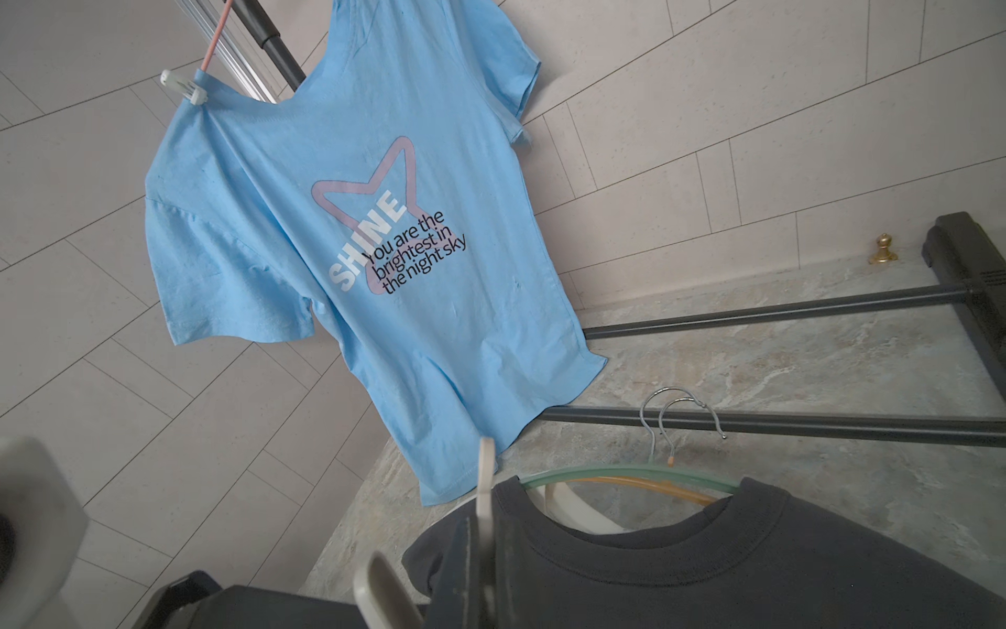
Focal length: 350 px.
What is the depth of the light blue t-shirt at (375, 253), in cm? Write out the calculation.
True size ~ 46.9 cm
Endpoints: (162, 301), (534, 218)
Apparent size = sqrt((534 - 162)**2 + (301 - 218)**2) = 381 px
Distance = focal length * true size / apparent size = 350 * 46.9 / 381 = 43.1 cm
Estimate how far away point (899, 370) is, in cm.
35.2
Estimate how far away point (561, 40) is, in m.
0.44
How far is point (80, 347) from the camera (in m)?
0.47
